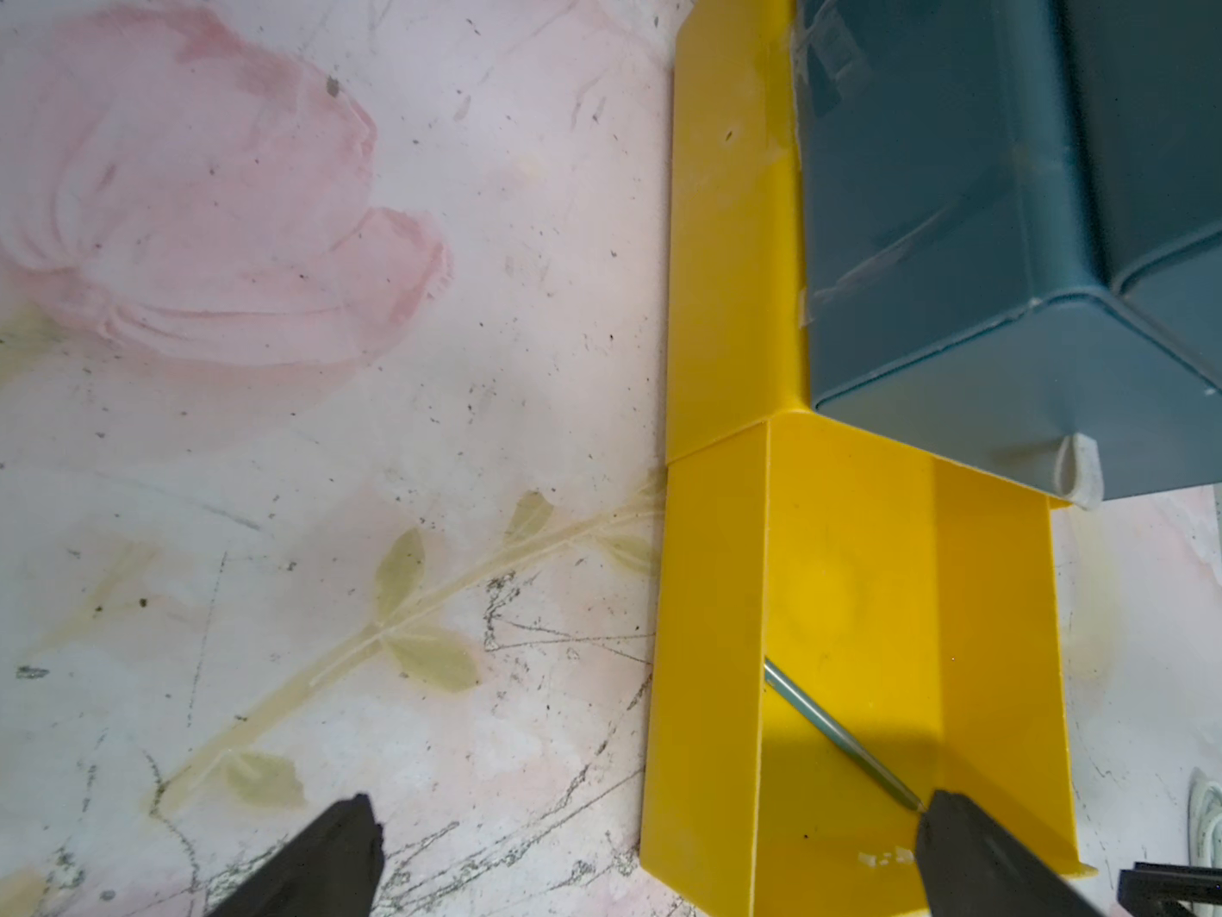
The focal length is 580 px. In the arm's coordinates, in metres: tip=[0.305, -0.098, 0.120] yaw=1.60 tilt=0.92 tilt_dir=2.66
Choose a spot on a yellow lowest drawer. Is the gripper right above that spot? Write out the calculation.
Yellow lowest drawer: at (860, 562)
Spot straight below the gripper: (468, 767)
Gap right in the picture: about 0.182 m
Gap up in the picture: about 0.077 m
Picture right, in the arm's axes = (cos(yaw), sin(yaw)) = (cos(1.60), sin(1.60)) = (-0.029, 1.000)
Picture up, in the arm's axes = (-sin(yaw), cos(yaw)) = (-1.000, -0.029)
Move = gap right * picture right + gap up * picture up = 0.182 * (-0.029, 1.000) + 0.077 * (-1.000, -0.029) = (-0.082, 0.180) m
New position = tip + move = (0.305, -0.098) + (-0.082, 0.180) = (0.223, 0.082) m
Length of the move = sqrt((-0.082)^2 + 0.180^2) = 0.198 m
Lined up (within 0.02 m)? 0.198 >= 0.02, so no
